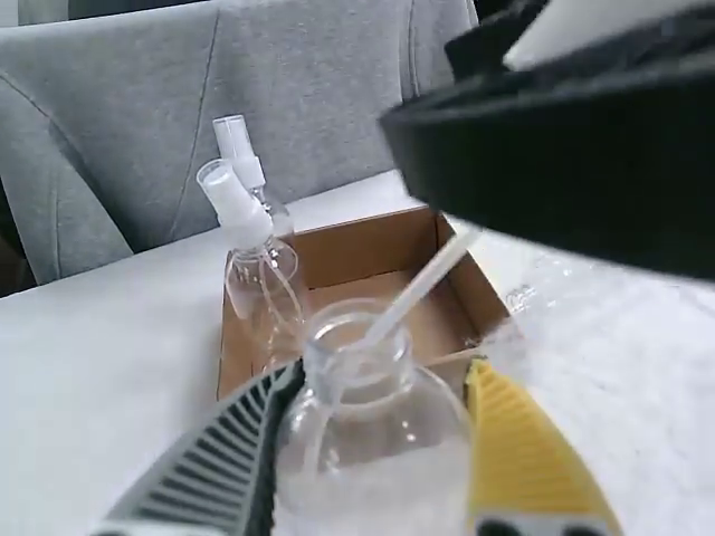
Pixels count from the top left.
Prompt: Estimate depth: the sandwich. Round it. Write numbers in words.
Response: Can't see any sandwich

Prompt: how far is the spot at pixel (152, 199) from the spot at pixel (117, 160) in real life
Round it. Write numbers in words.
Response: Two inches

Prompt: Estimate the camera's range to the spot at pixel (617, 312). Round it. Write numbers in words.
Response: Twelve inches

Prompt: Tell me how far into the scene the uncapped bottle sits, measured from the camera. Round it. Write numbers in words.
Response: Four inches

